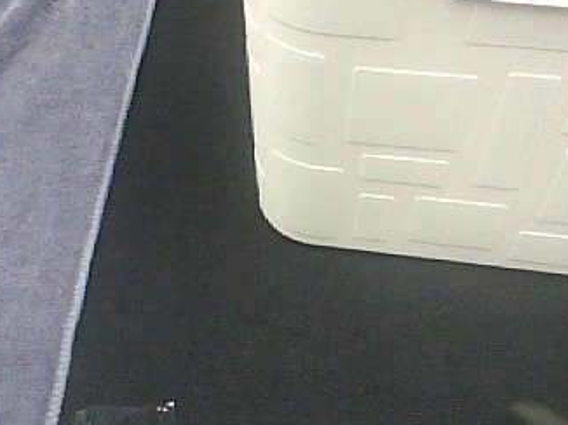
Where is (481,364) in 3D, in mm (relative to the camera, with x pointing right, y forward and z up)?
(87, 394, -67)

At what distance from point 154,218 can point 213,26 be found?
161 millimetres

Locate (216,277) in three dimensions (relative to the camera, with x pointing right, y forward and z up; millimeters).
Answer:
(-32, 420, -32)

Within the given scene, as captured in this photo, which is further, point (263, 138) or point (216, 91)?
point (216, 91)

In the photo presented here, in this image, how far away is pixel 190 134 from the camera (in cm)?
48.6

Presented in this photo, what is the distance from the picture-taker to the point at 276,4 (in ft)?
1.05

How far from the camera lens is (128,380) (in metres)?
0.38

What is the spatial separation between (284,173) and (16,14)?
9.96 inches

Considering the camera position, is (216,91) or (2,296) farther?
(216,91)

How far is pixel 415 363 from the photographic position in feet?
1.29

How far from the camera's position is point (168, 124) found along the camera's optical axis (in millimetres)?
490

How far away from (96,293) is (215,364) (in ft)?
0.23

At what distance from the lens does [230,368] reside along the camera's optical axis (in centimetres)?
38.7

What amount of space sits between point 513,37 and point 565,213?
0.336ft

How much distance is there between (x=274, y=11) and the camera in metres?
0.32

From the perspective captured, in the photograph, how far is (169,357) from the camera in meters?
0.39

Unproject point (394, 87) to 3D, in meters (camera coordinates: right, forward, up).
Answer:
(0.041, 0.338, 0.047)

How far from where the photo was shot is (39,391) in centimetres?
37.5

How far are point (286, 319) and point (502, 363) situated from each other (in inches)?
3.80

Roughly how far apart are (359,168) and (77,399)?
15.8cm
